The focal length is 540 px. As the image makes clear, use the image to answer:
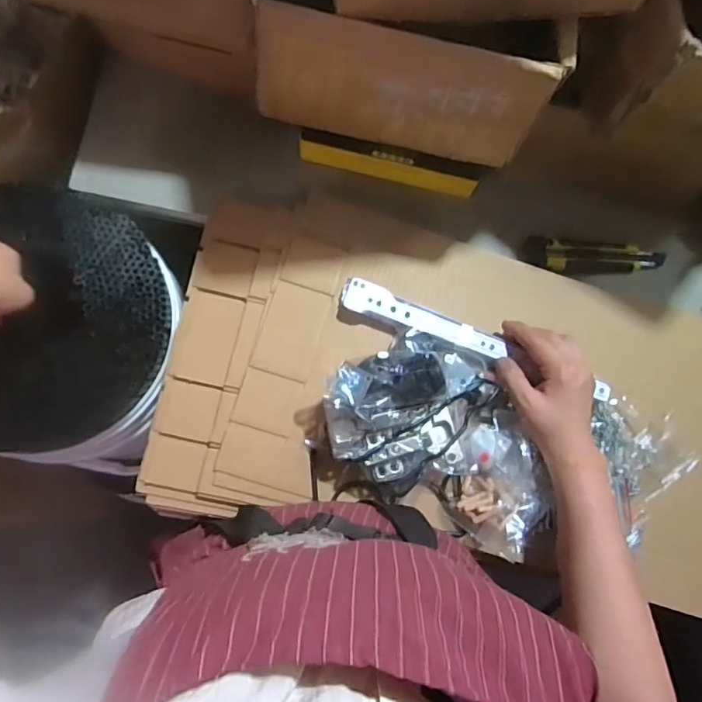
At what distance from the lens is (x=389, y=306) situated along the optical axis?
57.5 cm

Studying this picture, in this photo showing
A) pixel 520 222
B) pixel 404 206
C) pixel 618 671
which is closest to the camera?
pixel 618 671

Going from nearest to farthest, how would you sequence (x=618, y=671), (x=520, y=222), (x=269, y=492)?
(x=618, y=671)
(x=269, y=492)
(x=520, y=222)

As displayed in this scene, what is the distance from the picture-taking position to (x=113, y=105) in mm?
639

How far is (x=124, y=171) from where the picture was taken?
0.63 metres

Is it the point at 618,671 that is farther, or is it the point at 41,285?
the point at 41,285

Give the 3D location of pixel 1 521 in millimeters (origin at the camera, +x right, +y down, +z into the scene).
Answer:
(-543, 267, 832)

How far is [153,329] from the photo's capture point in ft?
1.96

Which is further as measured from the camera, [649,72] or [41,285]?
[41,285]

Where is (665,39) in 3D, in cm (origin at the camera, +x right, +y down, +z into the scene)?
(25.2, -24.7, 44.7)

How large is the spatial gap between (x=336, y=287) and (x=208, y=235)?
0.514 feet

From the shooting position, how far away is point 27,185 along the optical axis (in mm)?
616

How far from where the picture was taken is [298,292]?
59.2 cm

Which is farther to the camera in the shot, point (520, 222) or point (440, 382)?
point (520, 222)

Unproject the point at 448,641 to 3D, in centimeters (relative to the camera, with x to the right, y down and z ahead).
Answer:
(4.6, 13.6, 24.1)

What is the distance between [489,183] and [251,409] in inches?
15.09

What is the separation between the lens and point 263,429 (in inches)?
21.83

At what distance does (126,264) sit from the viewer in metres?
0.61

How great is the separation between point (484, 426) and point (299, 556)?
11.92 inches

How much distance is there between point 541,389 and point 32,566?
2.682 ft

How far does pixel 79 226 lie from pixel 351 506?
0.43 meters

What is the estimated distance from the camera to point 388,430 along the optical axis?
0.53m

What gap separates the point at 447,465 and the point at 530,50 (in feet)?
1.26
